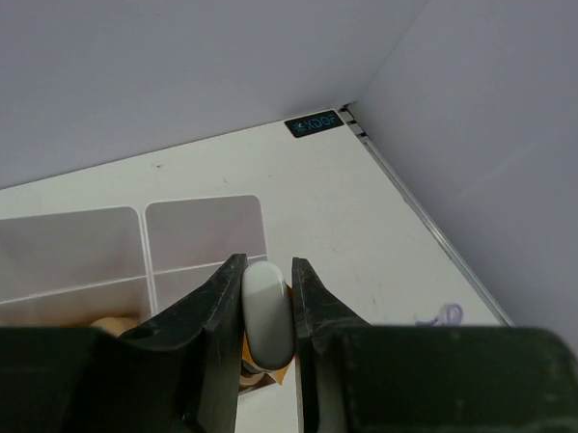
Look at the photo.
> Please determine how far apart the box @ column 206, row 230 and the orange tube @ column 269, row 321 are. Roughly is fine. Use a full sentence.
The box @ column 206, row 230 and the orange tube @ column 269, row 321 are 211mm apart.
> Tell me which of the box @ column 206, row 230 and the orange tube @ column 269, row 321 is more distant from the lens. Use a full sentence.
Measured from the camera, the farther of the box @ column 206, row 230 and the orange tube @ column 269, row 321 is the box.
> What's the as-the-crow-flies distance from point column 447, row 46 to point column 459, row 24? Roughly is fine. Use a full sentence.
Point column 447, row 46 and point column 459, row 24 are 31mm apart.
